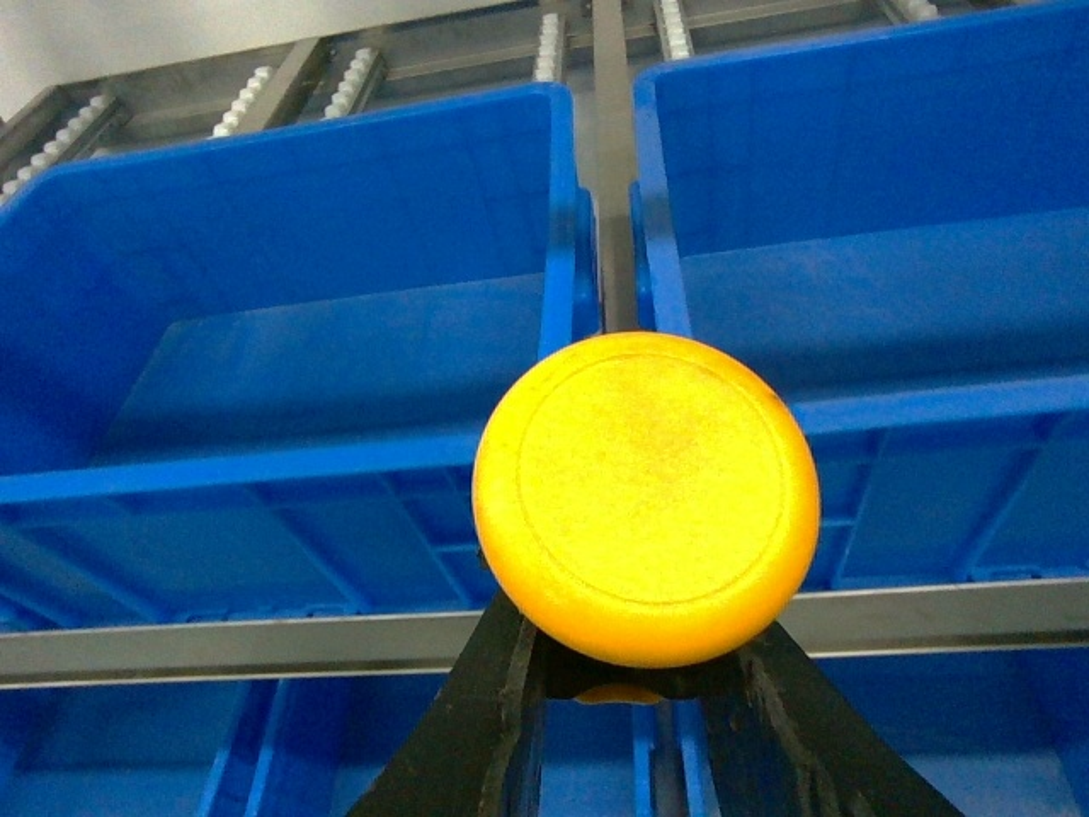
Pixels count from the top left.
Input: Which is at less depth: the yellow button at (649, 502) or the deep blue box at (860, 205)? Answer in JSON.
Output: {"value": "yellow button"}
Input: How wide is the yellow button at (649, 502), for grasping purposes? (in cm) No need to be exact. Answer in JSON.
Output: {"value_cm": 4}
